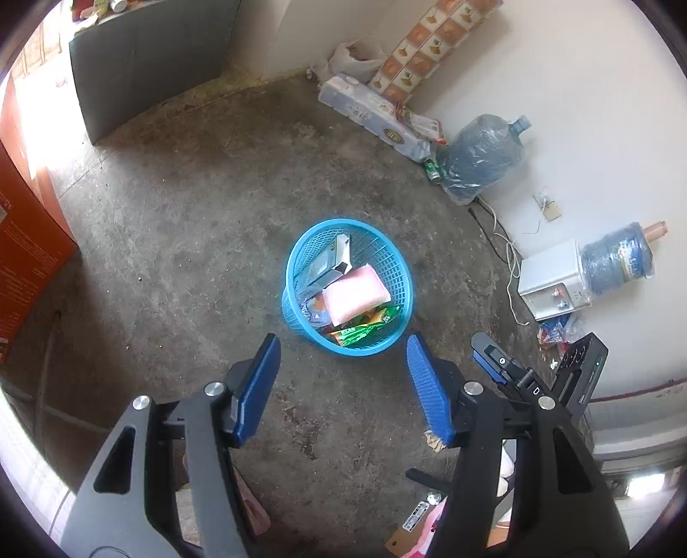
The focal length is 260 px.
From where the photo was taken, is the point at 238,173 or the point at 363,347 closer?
the point at 363,347

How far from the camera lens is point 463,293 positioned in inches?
35.95

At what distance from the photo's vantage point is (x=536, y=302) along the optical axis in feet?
3.591

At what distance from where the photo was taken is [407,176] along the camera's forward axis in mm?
966

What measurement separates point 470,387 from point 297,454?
0.608 m

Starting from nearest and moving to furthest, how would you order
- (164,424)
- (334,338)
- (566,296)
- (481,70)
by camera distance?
(164,424) < (334,338) < (481,70) < (566,296)

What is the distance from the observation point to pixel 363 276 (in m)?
0.484

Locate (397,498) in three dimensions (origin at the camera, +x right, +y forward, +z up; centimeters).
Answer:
(15.6, 57.1, -67.8)

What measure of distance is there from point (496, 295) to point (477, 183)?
0.486m

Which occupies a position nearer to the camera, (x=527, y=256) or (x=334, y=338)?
(x=334, y=338)

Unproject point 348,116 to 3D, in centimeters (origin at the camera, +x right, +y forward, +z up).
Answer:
(1.0, 91.6, 62.4)

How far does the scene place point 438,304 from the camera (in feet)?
2.747

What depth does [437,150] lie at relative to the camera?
1.008 m

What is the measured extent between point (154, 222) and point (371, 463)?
843mm

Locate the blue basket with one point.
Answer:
(301, 258)

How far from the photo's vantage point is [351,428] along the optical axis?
593 millimetres

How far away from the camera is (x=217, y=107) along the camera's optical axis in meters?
0.682

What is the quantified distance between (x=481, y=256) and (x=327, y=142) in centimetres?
78.5

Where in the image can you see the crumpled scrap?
(435,442)
